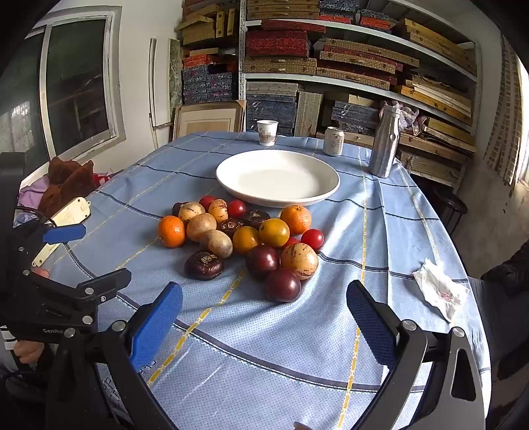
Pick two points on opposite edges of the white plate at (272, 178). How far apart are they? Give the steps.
True size ≈ 24.8 cm
Edges: (215, 172), (339, 184)
Apparent size = √((339 − 215)² + (184 − 172)²) = 125 px
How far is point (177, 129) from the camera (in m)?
1.51
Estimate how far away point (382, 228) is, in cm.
31.3
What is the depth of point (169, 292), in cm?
9.3
